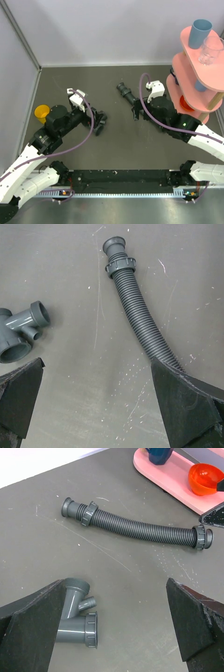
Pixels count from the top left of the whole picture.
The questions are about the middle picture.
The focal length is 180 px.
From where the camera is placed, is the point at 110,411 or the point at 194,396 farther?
the point at 110,411

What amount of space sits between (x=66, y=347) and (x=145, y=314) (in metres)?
0.183

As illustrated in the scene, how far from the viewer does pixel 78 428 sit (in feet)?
1.173

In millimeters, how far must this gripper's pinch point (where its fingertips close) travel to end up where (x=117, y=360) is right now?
243

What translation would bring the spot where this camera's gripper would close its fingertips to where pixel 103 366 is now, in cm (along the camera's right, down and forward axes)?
(-0.5, 4.4, 23.8)

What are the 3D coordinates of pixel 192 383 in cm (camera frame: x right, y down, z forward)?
(4.2, 2.5, 9.8)

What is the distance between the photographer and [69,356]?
0.397 meters

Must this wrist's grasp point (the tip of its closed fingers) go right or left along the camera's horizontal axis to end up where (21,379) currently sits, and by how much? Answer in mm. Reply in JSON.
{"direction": "left", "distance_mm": 41}

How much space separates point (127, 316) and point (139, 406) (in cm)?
18.3

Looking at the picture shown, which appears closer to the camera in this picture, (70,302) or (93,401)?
(93,401)

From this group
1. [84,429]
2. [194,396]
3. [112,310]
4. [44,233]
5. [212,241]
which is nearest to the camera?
[194,396]

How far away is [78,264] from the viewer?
17.99 inches

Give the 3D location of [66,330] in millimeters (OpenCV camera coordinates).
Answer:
(-105, -12, 413)

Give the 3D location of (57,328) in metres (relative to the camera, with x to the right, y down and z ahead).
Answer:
(-0.127, -0.018, 0.416)

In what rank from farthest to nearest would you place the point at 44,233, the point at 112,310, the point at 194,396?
the point at 44,233 > the point at 112,310 > the point at 194,396

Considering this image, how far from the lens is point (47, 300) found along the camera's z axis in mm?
437

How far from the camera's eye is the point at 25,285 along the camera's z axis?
452 mm

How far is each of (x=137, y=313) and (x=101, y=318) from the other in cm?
8.8

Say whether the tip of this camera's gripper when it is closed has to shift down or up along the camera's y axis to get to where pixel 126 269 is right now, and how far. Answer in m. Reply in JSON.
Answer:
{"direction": "up", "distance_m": 0.163}

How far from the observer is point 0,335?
36.1 centimetres

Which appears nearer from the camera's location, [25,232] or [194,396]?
[194,396]

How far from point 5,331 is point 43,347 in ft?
0.281

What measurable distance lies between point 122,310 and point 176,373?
0.316 m

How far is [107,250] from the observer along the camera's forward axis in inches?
16.78

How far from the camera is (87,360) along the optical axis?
392mm

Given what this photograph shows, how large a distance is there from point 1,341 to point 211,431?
15.20 inches

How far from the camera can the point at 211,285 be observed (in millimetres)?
418
